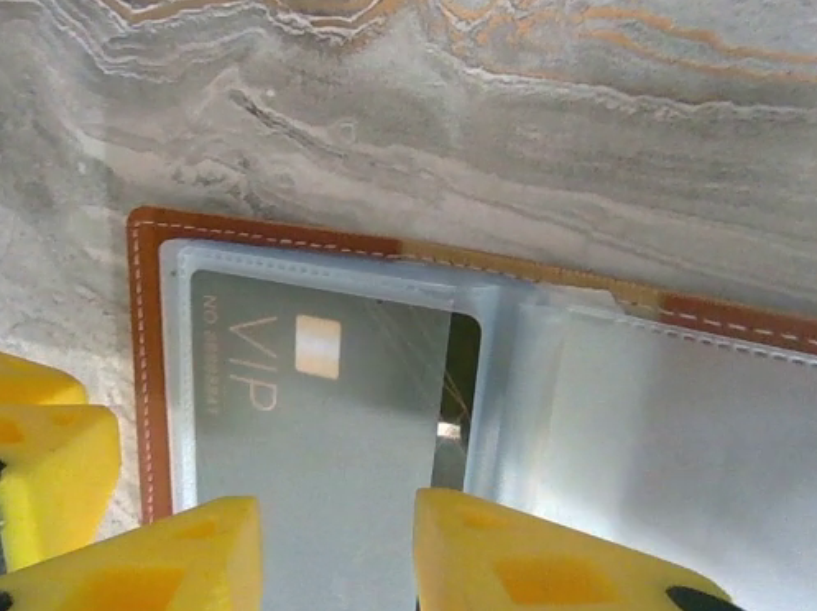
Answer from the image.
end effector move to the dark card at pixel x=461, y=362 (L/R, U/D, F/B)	right: 2.1 cm, up: 1.4 cm and forward: 2.2 cm
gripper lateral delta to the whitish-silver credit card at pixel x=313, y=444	left: 0.4 cm
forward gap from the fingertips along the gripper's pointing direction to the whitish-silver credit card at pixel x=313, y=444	3.0 cm
